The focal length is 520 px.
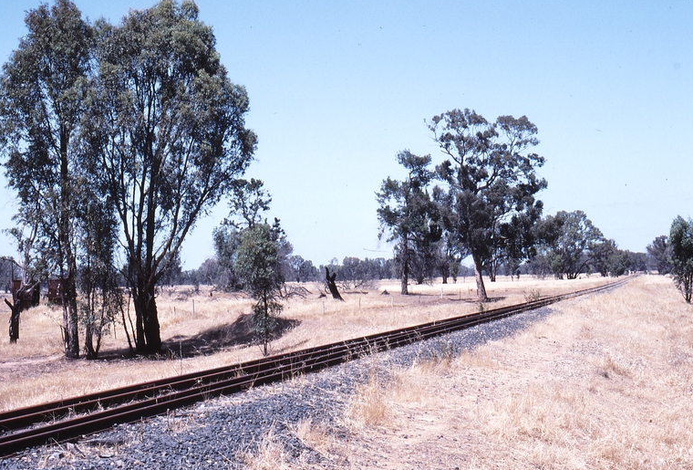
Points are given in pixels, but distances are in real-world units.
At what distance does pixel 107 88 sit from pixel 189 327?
60.3 feet

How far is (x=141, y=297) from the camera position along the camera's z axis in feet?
92.7

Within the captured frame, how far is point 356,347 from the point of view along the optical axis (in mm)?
16115

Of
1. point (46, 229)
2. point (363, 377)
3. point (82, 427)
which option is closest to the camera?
point (82, 427)

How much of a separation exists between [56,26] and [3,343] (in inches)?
757

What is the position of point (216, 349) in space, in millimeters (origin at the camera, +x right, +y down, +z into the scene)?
(-7324, 6429, 29465)

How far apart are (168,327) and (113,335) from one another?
385cm

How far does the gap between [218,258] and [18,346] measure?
1613 inches

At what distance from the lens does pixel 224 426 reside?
25.9ft

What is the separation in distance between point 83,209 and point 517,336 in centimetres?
2066

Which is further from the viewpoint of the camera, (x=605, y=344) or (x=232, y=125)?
(x=232, y=125)

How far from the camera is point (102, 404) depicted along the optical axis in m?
9.96

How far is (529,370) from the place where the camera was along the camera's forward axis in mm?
14652

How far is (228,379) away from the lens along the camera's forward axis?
37.7 ft

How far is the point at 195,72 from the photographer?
92.7 feet

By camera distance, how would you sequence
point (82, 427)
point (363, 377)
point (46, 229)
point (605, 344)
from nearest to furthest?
1. point (82, 427)
2. point (363, 377)
3. point (605, 344)
4. point (46, 229)

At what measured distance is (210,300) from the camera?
181 ft

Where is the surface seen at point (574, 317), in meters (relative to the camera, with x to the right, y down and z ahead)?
(12.02, 4.34, 27.58)

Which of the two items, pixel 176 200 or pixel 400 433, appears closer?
pixel 400 433

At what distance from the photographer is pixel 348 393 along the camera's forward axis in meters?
10.5

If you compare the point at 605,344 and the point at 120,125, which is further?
the point at 120,125

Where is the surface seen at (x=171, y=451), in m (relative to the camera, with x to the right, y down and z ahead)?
(-2.27, 2.81, 6.78)

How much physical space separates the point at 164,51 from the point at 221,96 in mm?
3567
